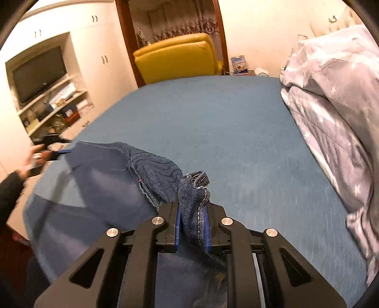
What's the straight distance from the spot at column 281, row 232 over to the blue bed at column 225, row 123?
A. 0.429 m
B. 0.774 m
A

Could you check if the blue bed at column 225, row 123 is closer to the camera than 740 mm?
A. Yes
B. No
A

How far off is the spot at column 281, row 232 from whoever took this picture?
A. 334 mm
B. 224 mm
B

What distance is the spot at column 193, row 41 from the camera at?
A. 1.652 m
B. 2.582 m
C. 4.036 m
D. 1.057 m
D

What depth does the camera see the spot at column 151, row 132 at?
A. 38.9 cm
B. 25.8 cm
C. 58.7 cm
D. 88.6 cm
C

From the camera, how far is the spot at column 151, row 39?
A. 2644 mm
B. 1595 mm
A

